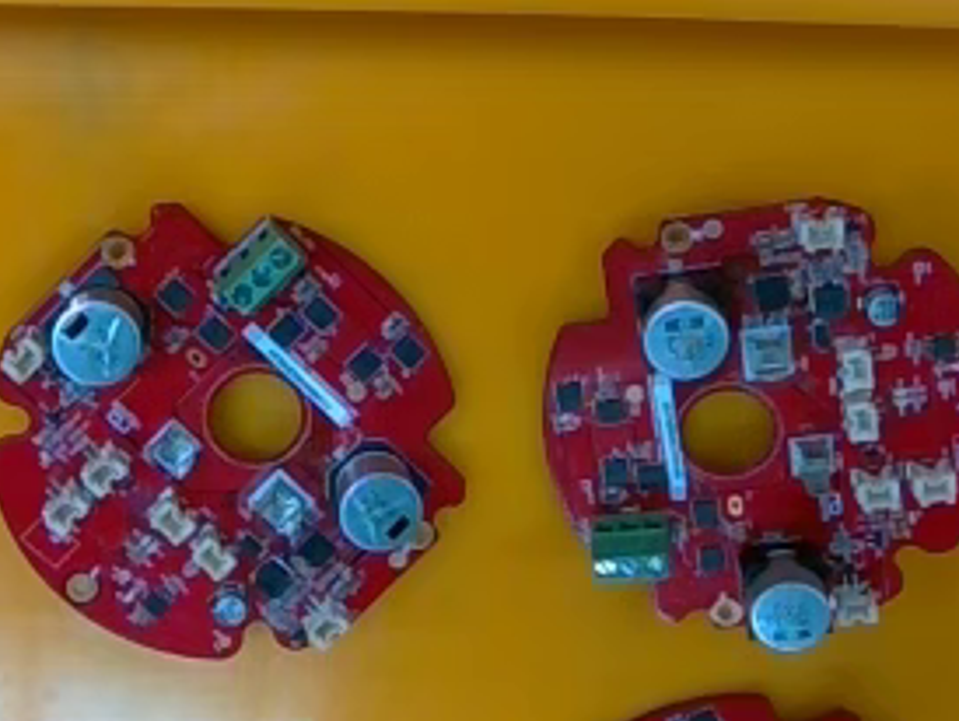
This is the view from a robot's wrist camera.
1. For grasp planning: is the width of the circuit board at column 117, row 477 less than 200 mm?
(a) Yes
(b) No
(a)
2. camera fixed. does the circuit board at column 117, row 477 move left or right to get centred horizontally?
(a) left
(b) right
(b)
